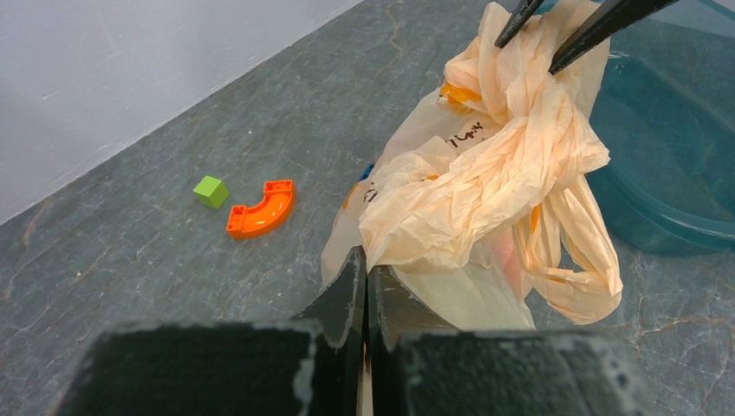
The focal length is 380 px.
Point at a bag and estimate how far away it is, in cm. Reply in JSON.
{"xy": [476, 181], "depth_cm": 13.6}
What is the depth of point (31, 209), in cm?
46.4
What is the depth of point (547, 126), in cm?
14.7
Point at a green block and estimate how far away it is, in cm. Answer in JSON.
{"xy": [210, 191], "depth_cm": 41.7}
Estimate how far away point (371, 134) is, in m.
0.48
